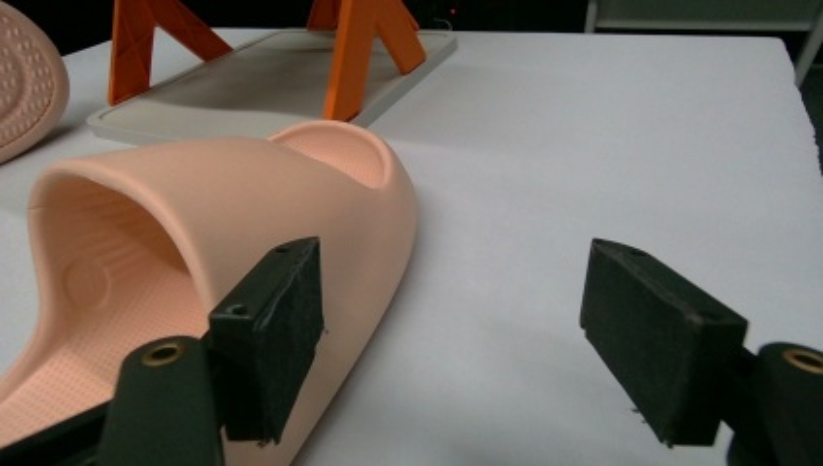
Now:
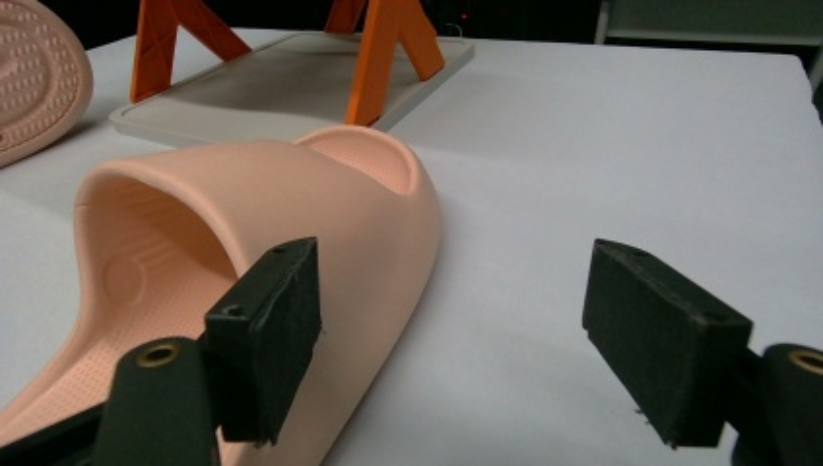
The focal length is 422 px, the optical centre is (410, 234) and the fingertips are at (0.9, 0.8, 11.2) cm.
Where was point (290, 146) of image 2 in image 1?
[259, 142]
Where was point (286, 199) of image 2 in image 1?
[246, 195]
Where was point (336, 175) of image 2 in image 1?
[306, 171]
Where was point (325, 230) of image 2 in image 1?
[293, 227]
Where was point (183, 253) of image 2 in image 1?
[151, 255]
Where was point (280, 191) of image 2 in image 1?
[240, 187]
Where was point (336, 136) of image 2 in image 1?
[311, 132]
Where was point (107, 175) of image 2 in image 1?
[60, 175]
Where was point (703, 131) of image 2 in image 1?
[688, 117]
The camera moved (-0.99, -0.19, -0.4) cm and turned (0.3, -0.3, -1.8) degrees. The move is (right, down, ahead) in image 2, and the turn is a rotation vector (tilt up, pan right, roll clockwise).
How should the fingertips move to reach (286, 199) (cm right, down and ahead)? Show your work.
In image 1: (246, 195)
Lens distortion: small
Without the rotation = (246, 195) rotated by (-0.3, 0.3, 1.8) degrees = (250, 192)
Disparity in x = 250 - 286 = -36 px
Pixels from centre = 250 - 410 = -160 px
Depth = (focal length * move right - pixels from centre * move ahead) / disparity = (422 * (-0.99) - (-160) * (-0.4)) / (-36) = (-417.78 - 64) / (-36) = -481.78 / (-36) = 13.4 cm
Right of the camera = (x - centre x) * depth / focal length = (286 - 410) * 13.4 / 422 = -3.9 cm
Down from the camera = (y - centre y) * depth / focal length = (199 - 234) * 13.4 / 422 = -1.1 cm
Offset = (right, down, depth) - fingertips = (-3.9, -1.1, 13.4) - (0.9, 0.8, 11.2) = (-4.8, -1.9, 2.2) cm
Would closing now pinch that exact spot? no
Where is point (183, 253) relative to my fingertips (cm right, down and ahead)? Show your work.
In image 1: (151, 255)
Lens distortion: small
Without the rotation = (151, 255) rotated by (-0.3, 0.3, 1.8) degrees = (153, 249)
Disparity in x = 153 - 183 = -30 px
Pixels from centre = 153 - 410 = -257 px
Depth = (focal length * move right - pixels from centre * move ahead) / disparity = (422 * (-0.99) - (-257) * (-0.4)) / (-30) = (-417.78 - 102.8) / (-30) = -520.58 / (-30) = 17.4 cm
Right of the camera = (x - centre x) * depth / focal length = (183 - 410) * 17.4 / 422 = -9.4 cm
Down from the camera = (y - centre y) * depth / focal length = (253 - 234) * 17.4 / 422 = 0.8 cm
Offset = (right, down, depth) - fingertips = (-9.4, 0.8, 17.4) - (0.9, 0.8, 11.2) = (-10.3, 0.0, 6.2) cm
Would closing now pinch that exact spot? no
